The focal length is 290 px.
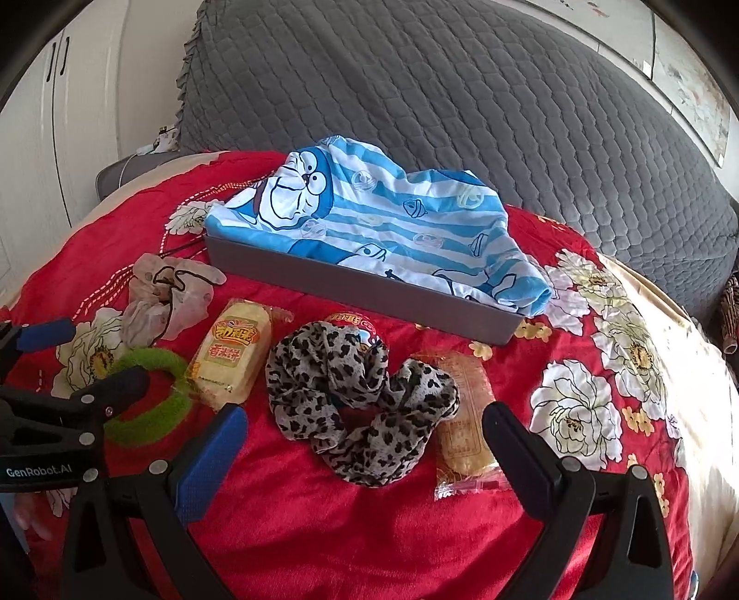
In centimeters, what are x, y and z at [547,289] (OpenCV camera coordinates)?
(13.8, -2.5, 18.5)

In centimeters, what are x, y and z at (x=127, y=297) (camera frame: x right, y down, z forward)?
(-23.5, -2.5, 20.3)

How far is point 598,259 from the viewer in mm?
379

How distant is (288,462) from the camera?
0.464 ft

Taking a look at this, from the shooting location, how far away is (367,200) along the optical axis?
0.381 metres

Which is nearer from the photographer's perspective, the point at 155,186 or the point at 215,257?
the point at 215,257

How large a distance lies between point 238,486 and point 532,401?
20.2 centimetres

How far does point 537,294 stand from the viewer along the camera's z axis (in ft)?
0.608

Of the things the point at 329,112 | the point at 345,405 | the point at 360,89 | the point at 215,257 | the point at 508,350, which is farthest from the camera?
the point at 329,112

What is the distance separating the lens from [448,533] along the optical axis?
116 mm

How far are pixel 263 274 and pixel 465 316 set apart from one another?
0.592 ft

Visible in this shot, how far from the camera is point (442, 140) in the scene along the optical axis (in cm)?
51.0

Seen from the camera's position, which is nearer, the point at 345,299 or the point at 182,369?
the point at 182,369

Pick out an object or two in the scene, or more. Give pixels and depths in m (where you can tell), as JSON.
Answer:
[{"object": "red snack packet", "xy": [350, 320]}, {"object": "white wardrobe", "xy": [69, 93]}, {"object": "leopard-print scrunchie", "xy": [364, 396], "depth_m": 0.129}, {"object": "blue striped cartoon cloth", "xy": [383, 221], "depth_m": 0.347}, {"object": "grey tray", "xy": [360, 286], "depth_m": 0.226}, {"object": "bedspread", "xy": [369, 530], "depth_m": 0.119}]

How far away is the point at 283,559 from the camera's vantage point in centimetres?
9.9

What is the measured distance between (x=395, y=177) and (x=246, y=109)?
19.74 inches

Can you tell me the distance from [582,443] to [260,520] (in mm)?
218

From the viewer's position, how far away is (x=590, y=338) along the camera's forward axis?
23.1 centimetres
